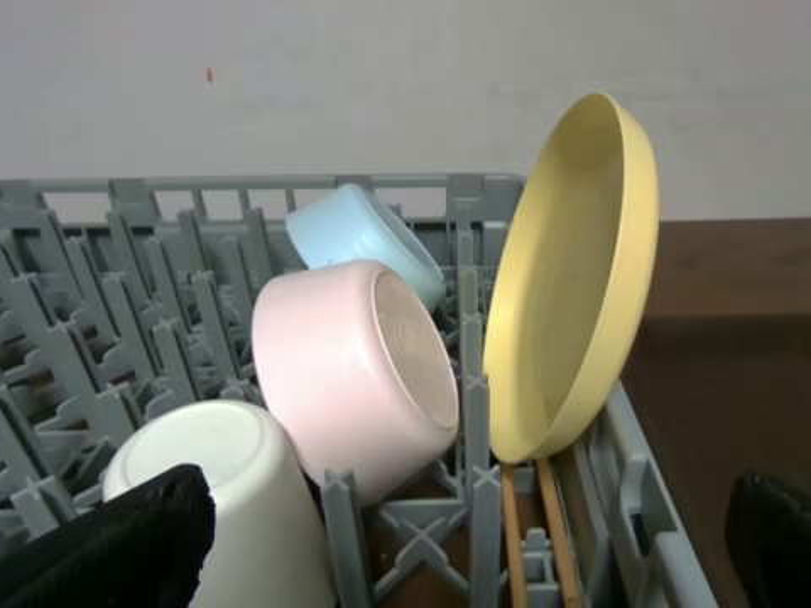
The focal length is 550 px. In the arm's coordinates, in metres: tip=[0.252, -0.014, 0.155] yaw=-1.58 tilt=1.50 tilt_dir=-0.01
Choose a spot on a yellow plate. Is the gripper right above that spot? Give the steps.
Yellow plate: at (578, 260)
Spot straight below the gripper: below the picture
Gap right in the picture ~ 0.066 m
Gap up in the picture ~ 0.218 m
Picture right, in the arm's axes = (cos(yaw), sin(yaw)) = (cos(-1.58), sin(-1.58)) = (-0.009, -1.000)
Picture up, in the arm's axes = (-sin(yaw), cos(yaw)) = (1.000, -0.009)
Move = gap right * picture right + gap up * picture up = 0.066 * (-0.009, -1.000) + 0.218 * (1.000, -0.009) = (0.217, -0.068) m
Target = tip + move = (0.252, -0.014) + (0.217, -0.068) = (0.469, -0.082) m
Distance to move = sqrt(0.217**2 + (-0.068)**2) = 0.227 m
Lined up (within 0.02 m)? 0.227 >= 0.02, so no
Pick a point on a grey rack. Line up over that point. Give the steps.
Grey rack: at (127, 335)
Spot straight below the gripper: below the picture
Gap right in the picture ~ -0.221 m
Gap up in the picture ~ 0.234 m
Picture right, in the arm's axes = (cos(yaw), sin(yaw)) = (cos(-1.58), sin(-1.58)) = (-0.009, -1.000)
Picture up, in the arm's axes = (-sin(yaw), cos(yaw)) = (1.000, -0.009)
Move = gap right * picture right + gap up * picture up = -0.221 * (-0.009, -1.000) + 0.234 * (1.000, -0.009) = (0.236, 0.219) m
Target = tip + move = (0.252, -0.014) + (0.236, 0.219) = (0.488, 0.205) m
Distance to move = sqrt(0.236**2 + 0.219**2) = 0.322 m
Lined up before the move (within 0.02 m)? 0.322 >= 0.02, so no
